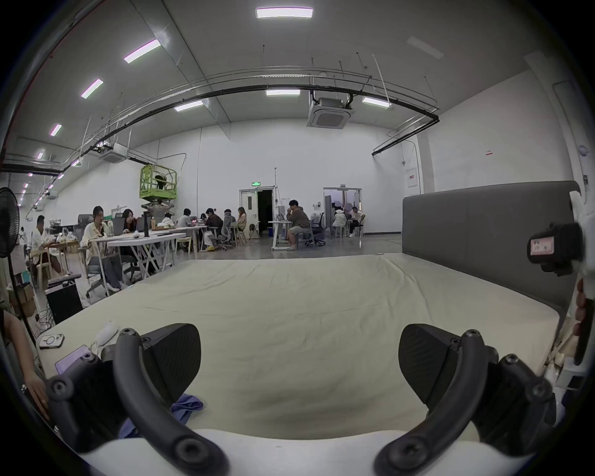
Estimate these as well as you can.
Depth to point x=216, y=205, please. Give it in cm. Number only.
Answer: 685.7
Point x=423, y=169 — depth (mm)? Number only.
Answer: 5979
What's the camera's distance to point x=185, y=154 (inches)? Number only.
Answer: 253.4
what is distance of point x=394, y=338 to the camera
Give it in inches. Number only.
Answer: 15.3
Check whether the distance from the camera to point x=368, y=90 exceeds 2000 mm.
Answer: yes
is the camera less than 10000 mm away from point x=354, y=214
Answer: yes
